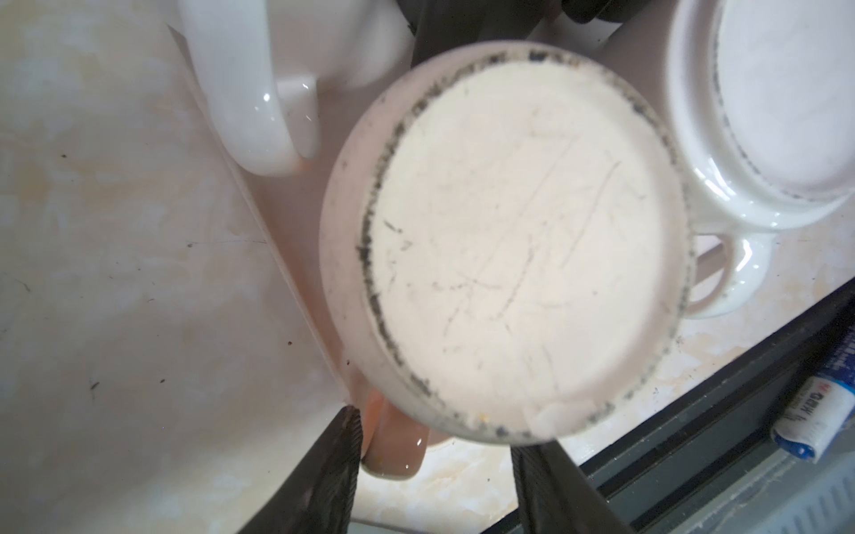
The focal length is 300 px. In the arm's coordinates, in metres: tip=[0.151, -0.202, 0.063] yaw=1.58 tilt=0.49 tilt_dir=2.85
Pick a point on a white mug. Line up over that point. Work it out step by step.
White mug: pixel (743, 71)
Spot straight below the gripper: (412, 361)
Offset right in the picture ≈ 0.080 m
Offset up in the picture ≈ 0.095 m
Picture right, in the arm's axes = (cos(yaw), sin(yaw)) = (cos(1.58), sin(1.58)) = (-0.009, 1.000)
Picture up, in the arm's axes = (-sin(yaw), cos(yaw)) = (-1.000, -0.009)
Move = offset right * picture right + offset up * picture up = 0.080 * (-0.009, 1.000) + 0.095 * (-1.000, -0.009) = (-0.096, 0.079) m
Goal = tip + move = (0.151, -0.202) + (-0.096, 0.079) = (0.055, -0.123) m
Length of the move = sqrt((-0.096)^2 + 0.079^2) = 0.124 m
Lined up before the move (within 0.02 m)? 0.124 >= 0.02, so no
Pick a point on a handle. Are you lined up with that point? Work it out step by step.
Handle: pixel (749, 249)
Spot straight below the gripper: (412, 361)
Offset right in the picture ≈ 0.105 m
Offset up in the picture ≈ 0.052 m
Picture right, in the arm's axes = (cos(yaw), sin(yaw)) = (cos(1.58), sin(1.58)) = (-0.009, 1.000)
Picture up, in the arm's axes = (-sin(yaw), cos(yaw)) = (-1.000, -0.009)
Move = offset right * picture right + offset up * picture up = 0.105 * (-0.009, 1.000) + 0.052 * (-1.000, -0.009) = (-0.053, 0.105) m
Goal = tip + move = (0.151, -0.202) + (-0.053, 0.105) = (0.098, -0.097) m
Length of the move = sqrt((-0.053)^2 + 0.105^2) = 0.118 m
Lined up (within 0.02 m)? 0.118 >= 0.02, so no
